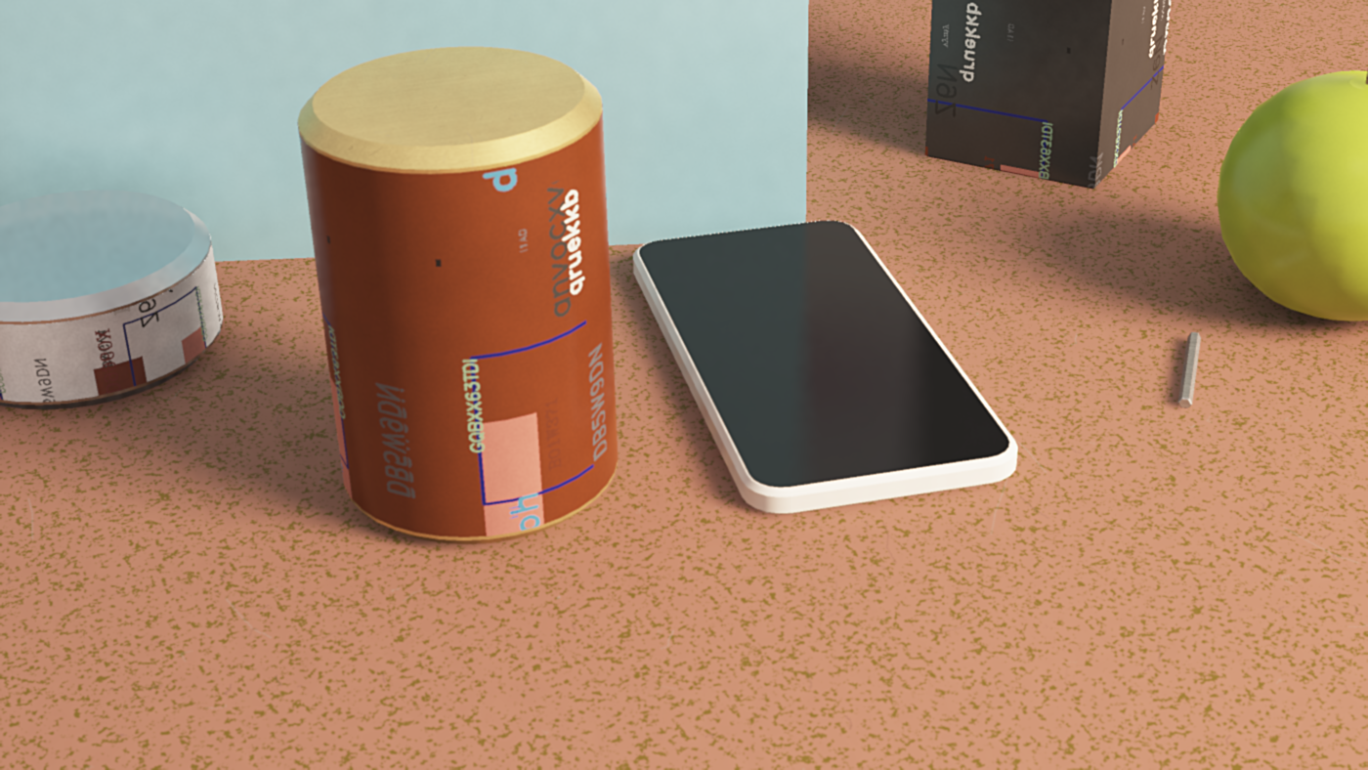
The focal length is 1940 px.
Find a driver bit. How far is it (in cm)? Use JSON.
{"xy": [1189, 370], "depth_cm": 56.2}
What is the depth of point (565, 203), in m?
0.461
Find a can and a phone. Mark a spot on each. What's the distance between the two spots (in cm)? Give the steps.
Can: pixel (464, 288), depth ~ 45.8 cm
Phone: pixel (817, 369), depth ~ 55.7 cm
Gap in the image plane ~ 9.2 cm
Depth gap = 55.7 - 45.8 = 9.9 cm
Straight-line distance = sqrt(gap in the image plane**2 + depth gap**2) = sqrt(9.2**2 + 9.9**2) = 13.5 cm
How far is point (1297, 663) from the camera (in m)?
0.450
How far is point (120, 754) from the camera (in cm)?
43.0
